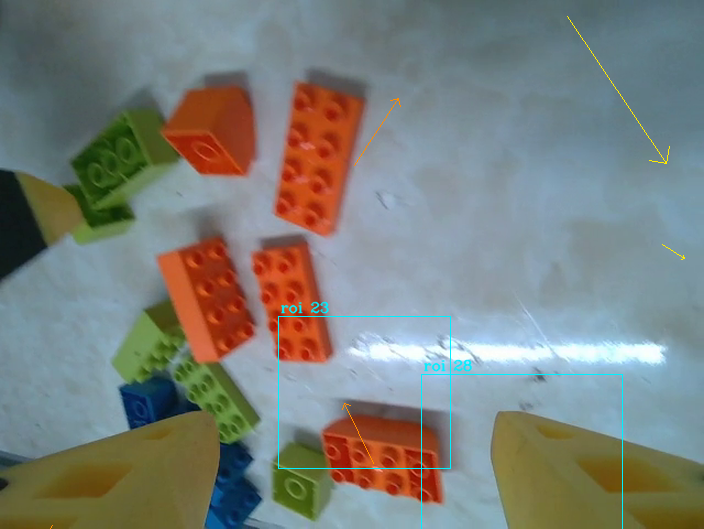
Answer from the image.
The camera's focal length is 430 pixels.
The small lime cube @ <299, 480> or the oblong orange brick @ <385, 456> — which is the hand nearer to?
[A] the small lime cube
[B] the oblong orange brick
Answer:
[B] the oblong orange brick
